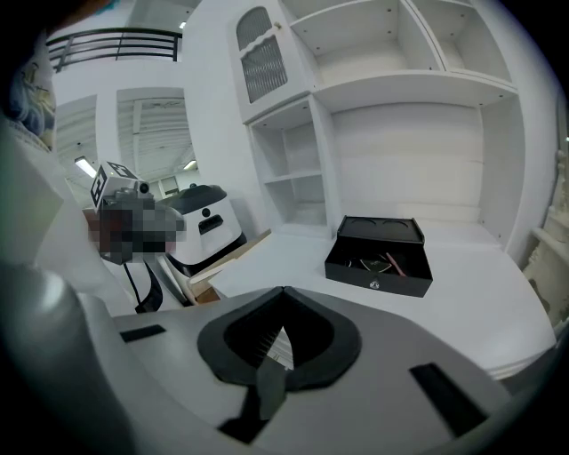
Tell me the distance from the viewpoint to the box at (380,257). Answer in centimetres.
33.3 centimeters
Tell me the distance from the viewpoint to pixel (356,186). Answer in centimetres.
57.6 centimeters
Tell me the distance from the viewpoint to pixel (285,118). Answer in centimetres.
45.9 centimeters
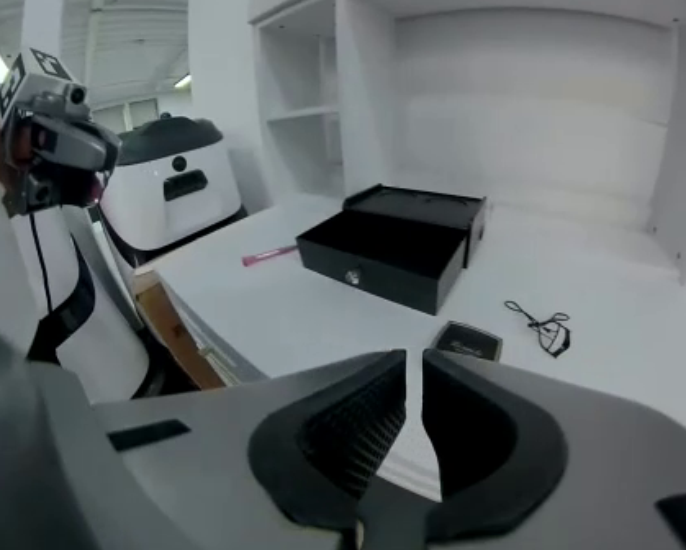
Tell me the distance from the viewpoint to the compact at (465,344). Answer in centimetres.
22.7 centimeters
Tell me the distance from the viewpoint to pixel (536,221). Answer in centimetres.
43.1 centimeters
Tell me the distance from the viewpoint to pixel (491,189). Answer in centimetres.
52.0 centimeters
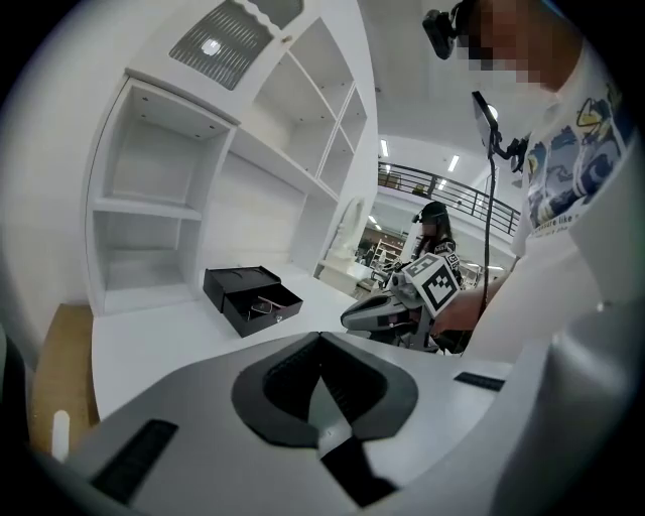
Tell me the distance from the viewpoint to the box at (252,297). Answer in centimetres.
47.5 centimeters
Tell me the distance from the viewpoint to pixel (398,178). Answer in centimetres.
389.0 centimeters
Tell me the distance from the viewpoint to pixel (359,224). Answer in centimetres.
211.8 centimeters
